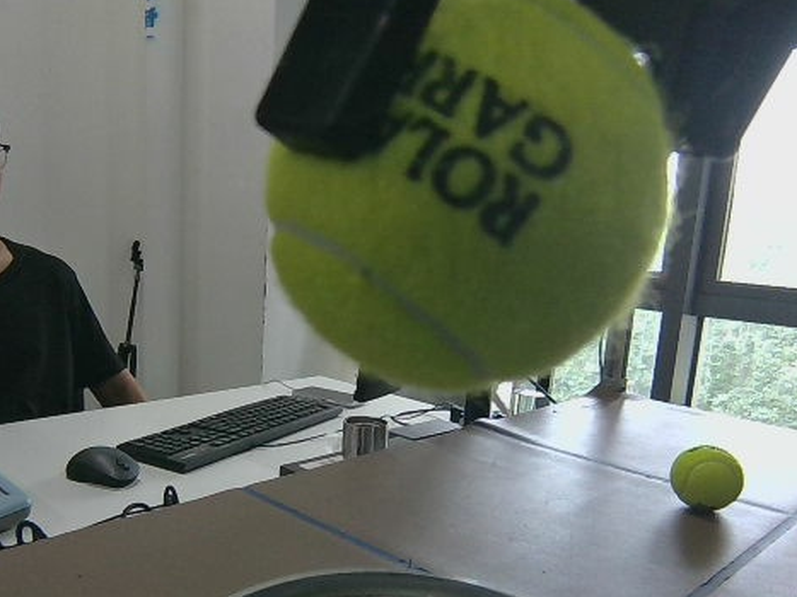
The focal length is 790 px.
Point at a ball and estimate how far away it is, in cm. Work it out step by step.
Position in the image: (458, 255)
Edges: (330, 340), (636, 58)
Span in the image = sqrt((636 - 330)^2 + (340 - 58)^2) = 416 px
Real span ≈ 5.9 cm
Depth = focal length * real span / span in the image = 790 * 5.9 / 416 = 11.2 cm
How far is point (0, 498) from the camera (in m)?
0.935
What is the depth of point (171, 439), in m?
1.234
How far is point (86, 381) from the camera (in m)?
1.607
